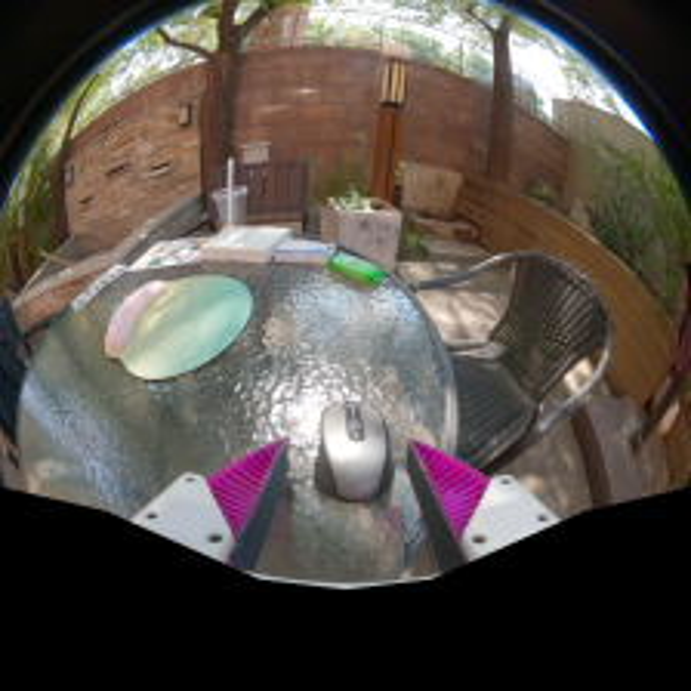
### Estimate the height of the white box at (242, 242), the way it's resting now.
~0.030 metres

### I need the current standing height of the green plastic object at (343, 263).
~0.021 metres

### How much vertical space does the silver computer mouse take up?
~0.034 metres

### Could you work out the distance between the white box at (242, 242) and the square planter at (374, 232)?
~1.357 metres

